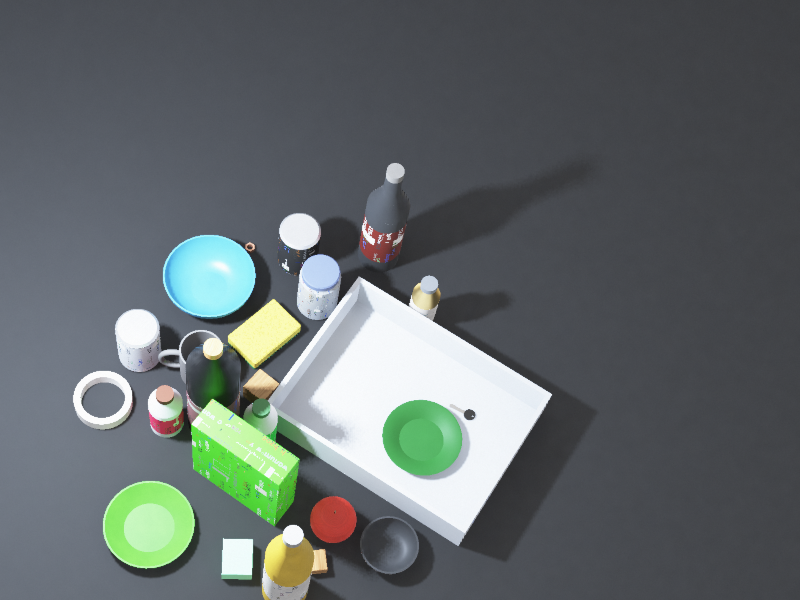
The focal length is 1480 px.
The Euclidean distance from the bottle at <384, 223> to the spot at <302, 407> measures 35 cm.
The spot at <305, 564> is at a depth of 226 cm.
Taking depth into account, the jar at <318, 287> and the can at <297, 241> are 11 cm apart.
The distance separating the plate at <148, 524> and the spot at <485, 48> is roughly 117 cm.
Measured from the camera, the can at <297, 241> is 261 cm away.
